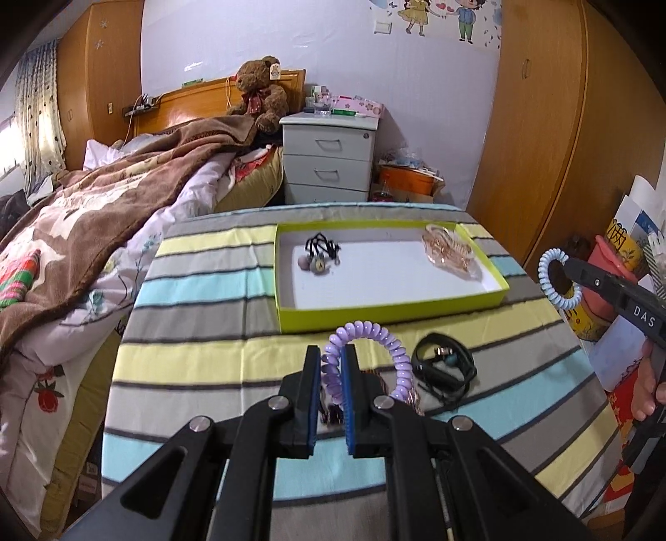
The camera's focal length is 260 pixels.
Q: Find a green-rimmed tray and give the pixel.
A: x=498, y=294
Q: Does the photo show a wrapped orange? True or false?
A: false
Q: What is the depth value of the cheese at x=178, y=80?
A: I can't find the cheese in this picture.
